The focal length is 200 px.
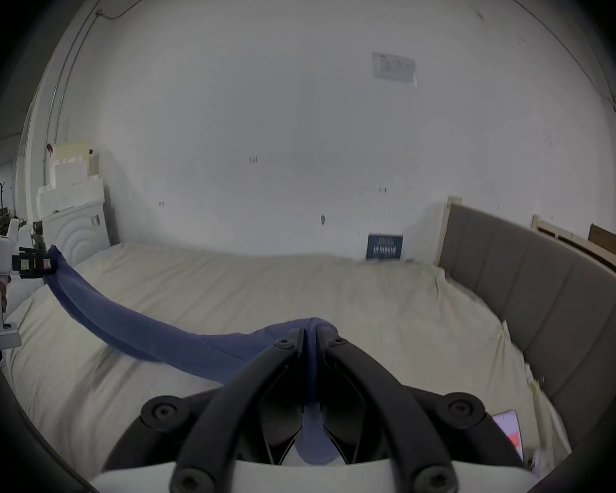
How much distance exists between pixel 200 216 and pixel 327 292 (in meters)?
0.799

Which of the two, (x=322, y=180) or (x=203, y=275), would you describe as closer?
(x=203, y=275)

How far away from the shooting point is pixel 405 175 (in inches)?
31.95

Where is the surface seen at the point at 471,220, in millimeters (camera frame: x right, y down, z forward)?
(604, -95, 576)

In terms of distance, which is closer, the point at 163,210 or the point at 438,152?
the point at 438,152

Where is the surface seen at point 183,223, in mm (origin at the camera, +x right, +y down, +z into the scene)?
(-718, -130, 1014)

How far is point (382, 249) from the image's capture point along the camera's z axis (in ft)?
3.075

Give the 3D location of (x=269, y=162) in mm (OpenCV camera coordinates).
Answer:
(-181, -386, 863)

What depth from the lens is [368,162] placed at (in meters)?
0.817

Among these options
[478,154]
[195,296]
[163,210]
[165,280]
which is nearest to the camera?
[195,296]

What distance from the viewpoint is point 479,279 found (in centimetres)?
49.4

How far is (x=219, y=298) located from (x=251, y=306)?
11.8 cm

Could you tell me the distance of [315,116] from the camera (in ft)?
2.532

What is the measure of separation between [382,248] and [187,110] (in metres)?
1.273

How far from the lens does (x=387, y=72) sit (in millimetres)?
651

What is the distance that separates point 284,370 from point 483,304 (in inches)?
25.99

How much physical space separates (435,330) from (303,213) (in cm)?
71.9

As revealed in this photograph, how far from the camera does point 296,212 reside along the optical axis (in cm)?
92.7

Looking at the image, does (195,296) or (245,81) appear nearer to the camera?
(195,296)

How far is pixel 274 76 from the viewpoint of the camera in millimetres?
714

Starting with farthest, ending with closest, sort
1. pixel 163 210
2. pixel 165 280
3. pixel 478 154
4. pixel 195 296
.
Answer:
1. pixel 163 210
2. pixel 478 154
3. pixel 165 280
4. pixel 195 296

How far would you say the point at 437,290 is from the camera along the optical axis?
23.08 inches

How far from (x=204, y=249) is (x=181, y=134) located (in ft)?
2.196
